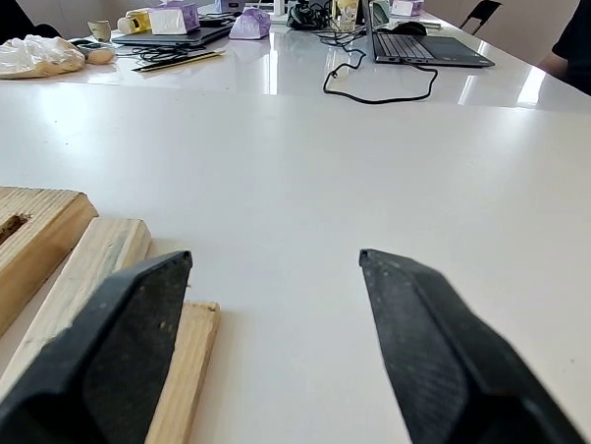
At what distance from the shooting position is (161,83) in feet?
1.735

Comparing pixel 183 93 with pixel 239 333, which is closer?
pixel 239 333

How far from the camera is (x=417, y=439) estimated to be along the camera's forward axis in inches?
2.57

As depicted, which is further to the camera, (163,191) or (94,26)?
(94,26)

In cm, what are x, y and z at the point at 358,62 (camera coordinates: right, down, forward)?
(13.2, -33.5, 65.8)

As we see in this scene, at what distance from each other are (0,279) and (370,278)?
0.201 meters

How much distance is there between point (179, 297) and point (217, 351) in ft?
0.254

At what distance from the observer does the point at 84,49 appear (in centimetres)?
60.8

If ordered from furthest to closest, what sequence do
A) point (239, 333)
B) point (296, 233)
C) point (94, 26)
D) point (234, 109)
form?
point (94, 26) > point (234, 109) > point (296, 233) > point (239, 333)

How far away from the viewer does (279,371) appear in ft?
0.484

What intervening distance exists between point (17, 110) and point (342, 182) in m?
0.470

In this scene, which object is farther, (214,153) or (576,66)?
(576,66)

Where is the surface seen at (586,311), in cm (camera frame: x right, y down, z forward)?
(17.8, 5.5, 18.4)

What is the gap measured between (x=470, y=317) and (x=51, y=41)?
2.666 feet

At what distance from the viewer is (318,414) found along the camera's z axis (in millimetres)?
133

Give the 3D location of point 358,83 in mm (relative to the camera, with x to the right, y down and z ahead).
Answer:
(111, -242, 546)

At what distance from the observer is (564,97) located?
1.692 ft

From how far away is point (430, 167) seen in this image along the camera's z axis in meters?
0.318

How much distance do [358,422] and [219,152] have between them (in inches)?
11.14

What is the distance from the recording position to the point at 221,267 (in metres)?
0.201

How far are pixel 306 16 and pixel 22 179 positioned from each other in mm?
991

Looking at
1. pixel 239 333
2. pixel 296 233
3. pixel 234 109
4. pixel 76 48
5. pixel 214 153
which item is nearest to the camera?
pixel 239 333

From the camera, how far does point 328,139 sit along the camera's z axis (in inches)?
14.38
